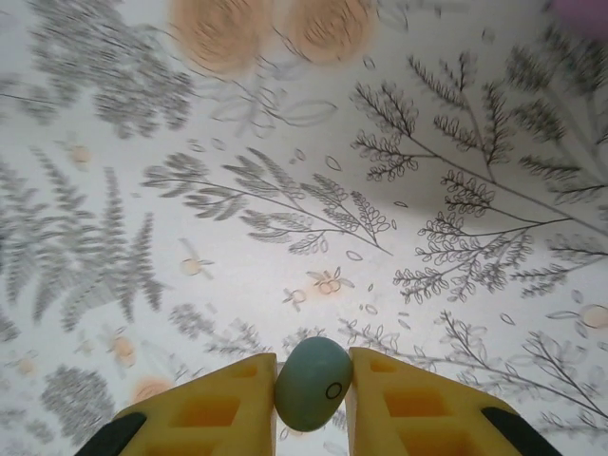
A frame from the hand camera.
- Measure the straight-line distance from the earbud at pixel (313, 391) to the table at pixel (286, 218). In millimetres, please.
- 82 mm
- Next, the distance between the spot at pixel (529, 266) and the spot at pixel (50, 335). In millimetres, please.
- 242 mm
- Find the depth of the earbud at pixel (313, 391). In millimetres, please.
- 80 mm
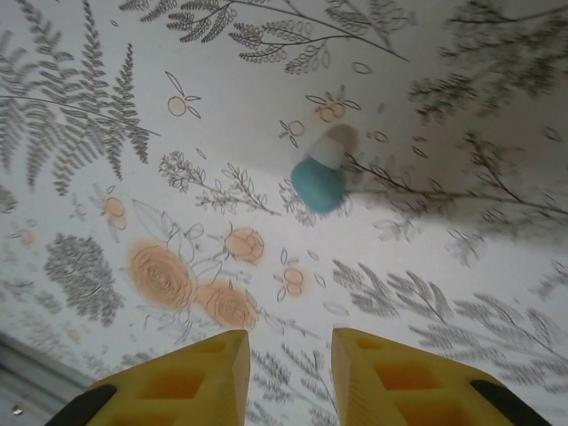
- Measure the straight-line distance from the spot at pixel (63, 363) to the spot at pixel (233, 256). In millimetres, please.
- 186 mm
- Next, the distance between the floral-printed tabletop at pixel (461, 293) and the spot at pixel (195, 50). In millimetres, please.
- 137 mm
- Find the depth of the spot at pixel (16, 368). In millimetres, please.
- 276 mm
